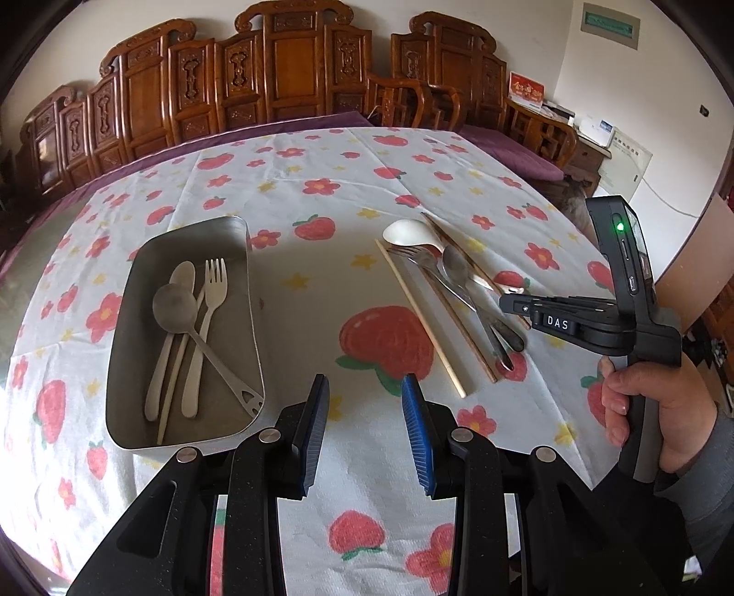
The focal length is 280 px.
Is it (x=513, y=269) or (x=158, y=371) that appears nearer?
(x=158, y=371)

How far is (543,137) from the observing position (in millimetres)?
991

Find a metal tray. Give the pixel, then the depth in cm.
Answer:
(133,284), 19.1 cm

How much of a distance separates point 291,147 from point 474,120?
1240 millimetres

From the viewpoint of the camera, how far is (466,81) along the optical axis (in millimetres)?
1040

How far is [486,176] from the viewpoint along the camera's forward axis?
480mm

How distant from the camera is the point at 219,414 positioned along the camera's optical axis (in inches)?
7.14

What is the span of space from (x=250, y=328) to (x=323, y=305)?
6.9 cm

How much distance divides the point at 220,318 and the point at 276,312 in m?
0.053

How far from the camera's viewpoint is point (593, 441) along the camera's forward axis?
0.180 meters

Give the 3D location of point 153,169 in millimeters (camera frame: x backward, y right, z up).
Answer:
(-459, -502, 336)

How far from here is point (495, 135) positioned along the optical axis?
1102mm

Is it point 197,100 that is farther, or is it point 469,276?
point 197,100

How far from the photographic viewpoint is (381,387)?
0.686 feet

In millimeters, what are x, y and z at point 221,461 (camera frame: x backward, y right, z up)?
(-70, -45, -46)

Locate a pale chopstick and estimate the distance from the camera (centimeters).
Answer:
(422,320), 24.7 centimeters

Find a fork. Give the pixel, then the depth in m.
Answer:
(209, 317), 0.224 m

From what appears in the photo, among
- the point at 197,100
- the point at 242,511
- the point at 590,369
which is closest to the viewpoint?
the point at 242,511

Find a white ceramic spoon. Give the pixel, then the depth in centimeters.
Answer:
(408,232), 29.8 centimeters

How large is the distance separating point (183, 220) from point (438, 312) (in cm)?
36.1

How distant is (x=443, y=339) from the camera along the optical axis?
0.240 m
